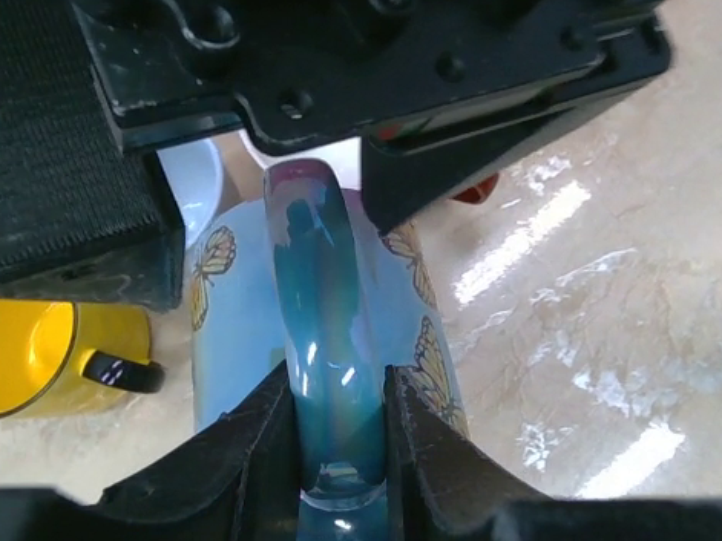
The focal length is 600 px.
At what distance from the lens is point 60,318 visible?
374 mm

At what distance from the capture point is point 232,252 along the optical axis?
0.580 feet

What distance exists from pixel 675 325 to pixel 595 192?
0.090 metres

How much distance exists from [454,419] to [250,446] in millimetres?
80

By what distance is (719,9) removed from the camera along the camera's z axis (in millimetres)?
373

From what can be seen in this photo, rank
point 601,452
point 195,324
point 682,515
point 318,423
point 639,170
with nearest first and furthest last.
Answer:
point 682,515, point 318,423, point 195,324, point 601,452, point 639,170

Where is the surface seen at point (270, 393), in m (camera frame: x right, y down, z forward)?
(-0.018, 0.024, 0.119)

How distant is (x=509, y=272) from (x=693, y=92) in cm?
16.3

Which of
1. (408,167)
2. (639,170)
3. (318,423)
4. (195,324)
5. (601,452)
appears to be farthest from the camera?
(639,170)

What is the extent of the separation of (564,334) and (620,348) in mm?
31

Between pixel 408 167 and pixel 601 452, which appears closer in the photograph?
pixel 408 167

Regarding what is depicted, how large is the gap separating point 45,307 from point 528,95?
0.367m

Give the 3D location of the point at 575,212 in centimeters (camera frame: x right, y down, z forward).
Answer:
(12.9, -3.5, 35.5)

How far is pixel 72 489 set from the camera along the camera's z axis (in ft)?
1.171

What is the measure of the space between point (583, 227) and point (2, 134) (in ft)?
1.088

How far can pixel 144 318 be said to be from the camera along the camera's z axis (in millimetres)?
363

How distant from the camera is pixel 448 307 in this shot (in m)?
0.352

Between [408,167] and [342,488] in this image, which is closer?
[342,488]

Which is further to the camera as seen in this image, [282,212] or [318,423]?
[282,212]

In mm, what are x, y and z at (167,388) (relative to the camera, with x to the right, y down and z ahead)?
(-117, 71, 364)

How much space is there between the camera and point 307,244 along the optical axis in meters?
0.138

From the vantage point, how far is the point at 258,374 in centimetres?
14.5

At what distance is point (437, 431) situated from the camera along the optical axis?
98mm
